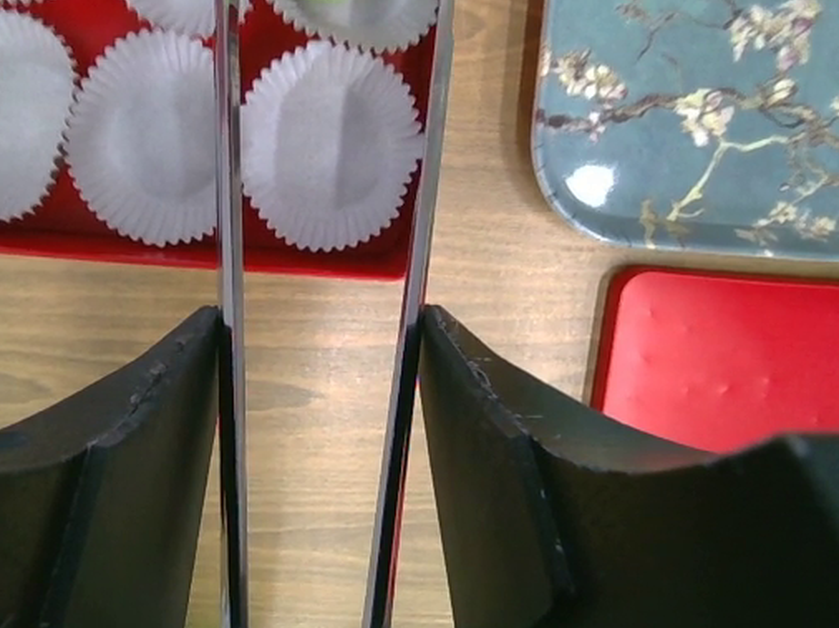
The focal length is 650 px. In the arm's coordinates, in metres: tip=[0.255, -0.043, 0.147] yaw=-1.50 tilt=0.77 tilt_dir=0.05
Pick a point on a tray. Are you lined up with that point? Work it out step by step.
Tray: at (692, 126)
Going straight down, the gripper lands at: (317, 266)
Gap right in the picture ≈ 0.162 m
Gap up in the picture ≈ 0.053 m
Picture right, in the arm's axes = (cos(yaw), sin(yaw)) = (cos(-1.50), sin(-1.50)) = (0.071, -0.997)
Picture up, in the arm's axes = (-sin(yaw), cos(yaw)) = (0.997, 0.071)
Move = gap right × picture right + gap up × picture up = 0.162 × (0.071, -0.997) + 0.053 × (0.997, 0.071) = (0.064, -0.158) m
Goal = tip + move = (0.255, -0.043) + (0.064, -0.158) = (0.319, -0.201) m
Distance to move = √(0.064² + (-0.158)²) = 0.170 m
Lined up (within 0.02 m)? 0.170 ≥ 0.02, so no
